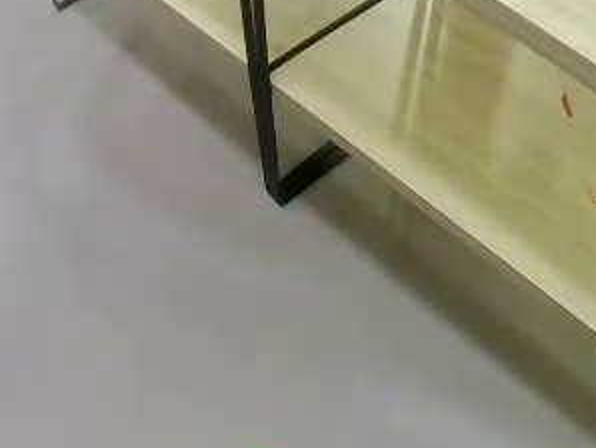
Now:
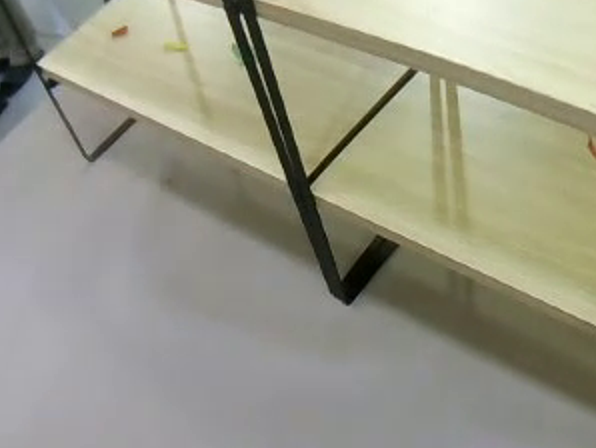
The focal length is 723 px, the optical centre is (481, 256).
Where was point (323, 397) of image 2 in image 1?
[235, 294]
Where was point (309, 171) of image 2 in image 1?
[271, 58]
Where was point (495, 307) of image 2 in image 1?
[429, 241]
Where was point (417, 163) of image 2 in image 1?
[384, 75]
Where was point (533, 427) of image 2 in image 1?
[440, 370]
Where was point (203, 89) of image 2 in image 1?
out of view
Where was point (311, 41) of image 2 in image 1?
out of view
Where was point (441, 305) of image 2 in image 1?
[375, 227]
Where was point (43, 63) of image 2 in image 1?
out of view
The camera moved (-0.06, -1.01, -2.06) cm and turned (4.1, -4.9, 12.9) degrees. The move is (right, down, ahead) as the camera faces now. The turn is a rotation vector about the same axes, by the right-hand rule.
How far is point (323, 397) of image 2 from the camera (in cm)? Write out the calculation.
Same point in image 1: (235, 294)
Lens distortion: too large to triangulate
Depth ≈ 61.7 cm
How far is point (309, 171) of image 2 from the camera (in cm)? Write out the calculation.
Same point in image 1: (271, 58)
Lens distortion: too large to triangulate
Depth ≈ 55.8 cm
